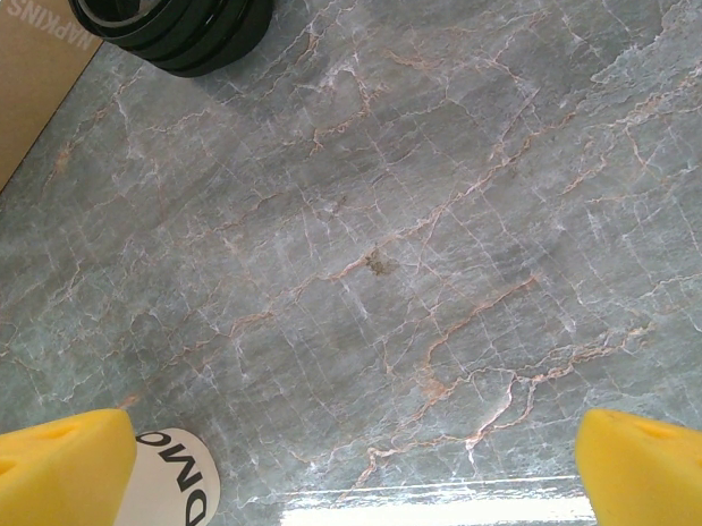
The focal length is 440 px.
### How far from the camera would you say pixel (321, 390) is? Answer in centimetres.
22.7

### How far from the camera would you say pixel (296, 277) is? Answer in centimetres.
23.3

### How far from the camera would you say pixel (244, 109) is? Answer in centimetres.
24.7

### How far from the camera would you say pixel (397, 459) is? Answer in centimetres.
21.2

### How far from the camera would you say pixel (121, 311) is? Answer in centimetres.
27.9

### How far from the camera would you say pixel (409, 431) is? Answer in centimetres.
21.0

